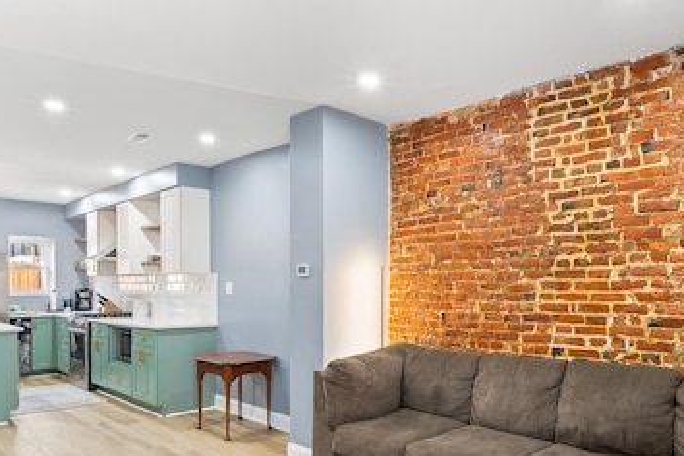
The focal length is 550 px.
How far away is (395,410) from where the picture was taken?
343cm

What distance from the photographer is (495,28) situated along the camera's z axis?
2.77 meters

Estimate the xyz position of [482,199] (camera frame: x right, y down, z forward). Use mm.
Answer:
(957, -184, 3690)

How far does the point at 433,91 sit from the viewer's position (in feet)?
12.0

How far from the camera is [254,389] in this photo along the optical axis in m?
5.29

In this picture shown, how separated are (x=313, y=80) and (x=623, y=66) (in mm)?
1812

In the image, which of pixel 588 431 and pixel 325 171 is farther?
pixel 325 171

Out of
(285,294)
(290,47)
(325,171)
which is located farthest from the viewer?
(285,294)

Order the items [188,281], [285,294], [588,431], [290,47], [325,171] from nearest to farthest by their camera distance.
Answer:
[588,431] < [290,47] < [325,171] < [285,294] < [188,281]

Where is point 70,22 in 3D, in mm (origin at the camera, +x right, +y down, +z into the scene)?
(-1251, -948, 2957)

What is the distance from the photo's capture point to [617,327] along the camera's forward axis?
9.40 feet

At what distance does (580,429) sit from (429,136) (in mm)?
2330

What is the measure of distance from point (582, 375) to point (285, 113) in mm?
2806

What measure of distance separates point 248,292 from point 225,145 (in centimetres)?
139

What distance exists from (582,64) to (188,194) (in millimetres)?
4270

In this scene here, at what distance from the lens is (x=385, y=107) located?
401 centimetres

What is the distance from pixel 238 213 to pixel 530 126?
10.7 feet

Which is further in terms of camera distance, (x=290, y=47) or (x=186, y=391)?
(x=186, y=391)

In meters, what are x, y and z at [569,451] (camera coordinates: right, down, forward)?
(1.13, 1.11, 2.53)

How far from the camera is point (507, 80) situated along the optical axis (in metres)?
3.42

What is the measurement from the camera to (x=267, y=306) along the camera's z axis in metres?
5.24

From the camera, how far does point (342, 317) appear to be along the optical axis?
4003 millimetres

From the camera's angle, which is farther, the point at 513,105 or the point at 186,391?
the point at 186,391
